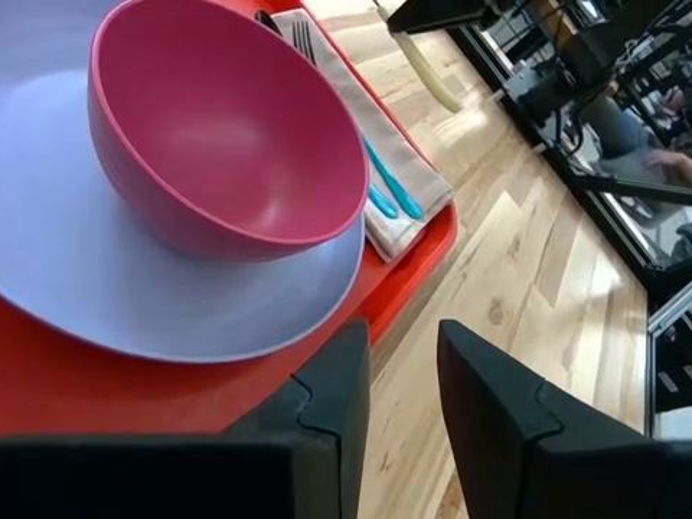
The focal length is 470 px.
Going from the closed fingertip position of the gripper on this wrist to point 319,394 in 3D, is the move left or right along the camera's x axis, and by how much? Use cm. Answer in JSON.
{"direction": "left", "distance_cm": 1.9}

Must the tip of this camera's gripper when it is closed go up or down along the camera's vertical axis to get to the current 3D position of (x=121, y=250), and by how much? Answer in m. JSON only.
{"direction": "up", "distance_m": 0.025}

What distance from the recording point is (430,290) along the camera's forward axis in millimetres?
407

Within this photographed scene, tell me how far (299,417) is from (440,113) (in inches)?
22.61

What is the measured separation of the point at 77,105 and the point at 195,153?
0.069m

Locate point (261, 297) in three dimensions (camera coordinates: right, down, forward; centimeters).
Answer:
(-5.0, 2.3, 28.4)

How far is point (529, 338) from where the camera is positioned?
0.471m

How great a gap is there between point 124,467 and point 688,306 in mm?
877

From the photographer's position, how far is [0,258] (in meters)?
0.216

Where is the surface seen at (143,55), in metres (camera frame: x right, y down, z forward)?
(-0.105, -0.107, 0.247)

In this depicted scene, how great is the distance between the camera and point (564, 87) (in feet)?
2.305

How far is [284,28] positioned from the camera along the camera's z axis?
42.0 centimetres

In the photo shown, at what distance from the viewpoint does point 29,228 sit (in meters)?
0.230

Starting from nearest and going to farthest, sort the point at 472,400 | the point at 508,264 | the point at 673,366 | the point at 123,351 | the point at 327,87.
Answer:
the point at 472,400
the point at 123,351
the point at 327,87
the point at 508,264
the point at 673,366

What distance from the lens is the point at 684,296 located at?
27.85 inches

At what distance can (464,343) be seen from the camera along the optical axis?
3.54 inches

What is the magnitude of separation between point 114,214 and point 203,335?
0.083 meters

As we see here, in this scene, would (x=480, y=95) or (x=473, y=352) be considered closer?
(x=473, y=352)

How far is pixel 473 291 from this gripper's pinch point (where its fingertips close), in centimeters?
35.5

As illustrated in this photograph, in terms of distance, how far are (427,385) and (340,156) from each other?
18.3cm

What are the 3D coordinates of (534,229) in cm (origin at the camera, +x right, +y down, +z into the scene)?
(24.7, -3.9, 59.9)

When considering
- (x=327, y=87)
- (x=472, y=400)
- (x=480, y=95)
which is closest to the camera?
(x=472, y=400)

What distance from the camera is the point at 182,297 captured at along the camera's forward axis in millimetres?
260

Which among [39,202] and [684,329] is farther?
[684,329]

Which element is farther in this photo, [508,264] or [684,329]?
[684,329]

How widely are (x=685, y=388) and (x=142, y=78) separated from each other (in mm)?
957

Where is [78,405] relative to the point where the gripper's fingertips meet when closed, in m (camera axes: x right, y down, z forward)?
(-0.134, 0.046, 0.103)
